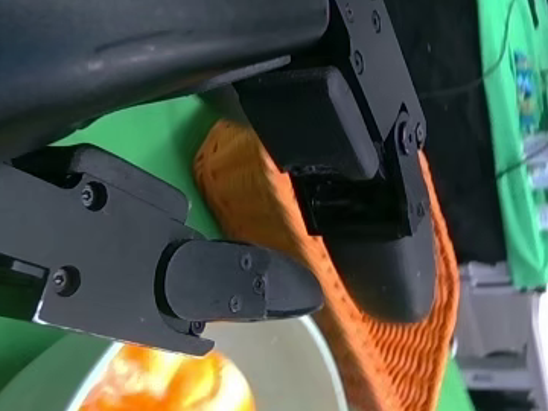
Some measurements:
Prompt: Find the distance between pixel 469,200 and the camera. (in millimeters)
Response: I'd say 1045mm.

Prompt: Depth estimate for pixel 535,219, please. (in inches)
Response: 41.7in or so.

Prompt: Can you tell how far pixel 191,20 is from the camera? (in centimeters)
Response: Maybe 7.1cm.

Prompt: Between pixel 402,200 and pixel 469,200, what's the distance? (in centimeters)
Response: 96.6cm

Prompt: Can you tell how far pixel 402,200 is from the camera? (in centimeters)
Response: I'd estimate 13.4cm.

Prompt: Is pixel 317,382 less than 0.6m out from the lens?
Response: yes

